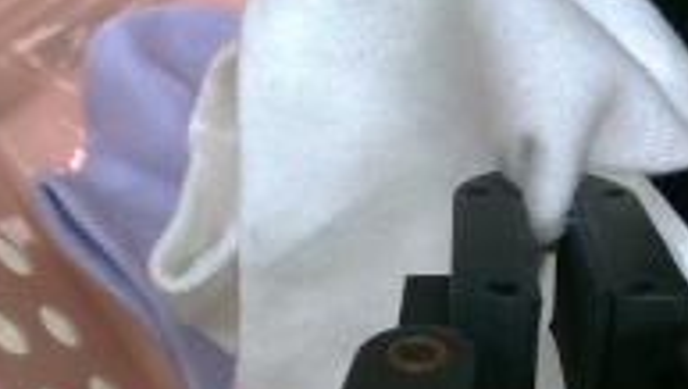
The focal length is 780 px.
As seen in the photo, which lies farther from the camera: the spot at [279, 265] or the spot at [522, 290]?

the spot at [279, 265]

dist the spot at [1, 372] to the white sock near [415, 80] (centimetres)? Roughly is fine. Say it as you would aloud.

seven centimetres

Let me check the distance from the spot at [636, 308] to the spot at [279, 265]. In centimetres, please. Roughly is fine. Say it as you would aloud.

six centimetres

